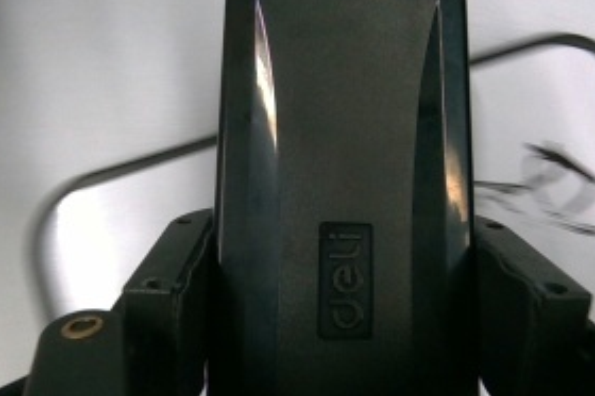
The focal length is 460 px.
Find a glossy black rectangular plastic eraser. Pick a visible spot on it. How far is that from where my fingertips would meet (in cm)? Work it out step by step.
Where the fingertips would meet: at (322, 235), depth ~ 11.2 cm
Glossy black rectangular plastic eraser: at (345, 309), depth ~ 7.6 cm
Ahead = object depth - fingertip depth = 7.6 - 11.2 = -3.6 cm
Right of the fingertips ~ 0.1 cm
Down from the fingertips ~ 1.0 cm
Straight-line distance = sqrt(ahead**2 + right**2 + down**2) = sqrt((-3.6)**2 + 0.1**2 + 1.0**2) = 3.7 cm
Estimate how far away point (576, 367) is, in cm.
6.2
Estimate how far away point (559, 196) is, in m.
0.118
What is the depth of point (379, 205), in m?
0.078
